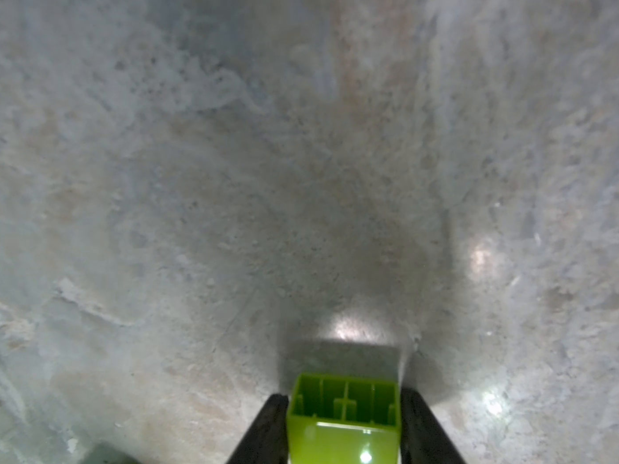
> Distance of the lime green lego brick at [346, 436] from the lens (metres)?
0.078 metres.
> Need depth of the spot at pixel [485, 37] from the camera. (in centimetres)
5.5 centimetres.
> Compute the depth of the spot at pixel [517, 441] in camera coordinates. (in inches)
3.6 inches.
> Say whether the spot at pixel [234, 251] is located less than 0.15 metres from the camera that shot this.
Yep.
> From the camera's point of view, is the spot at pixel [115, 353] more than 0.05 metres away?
Yep.
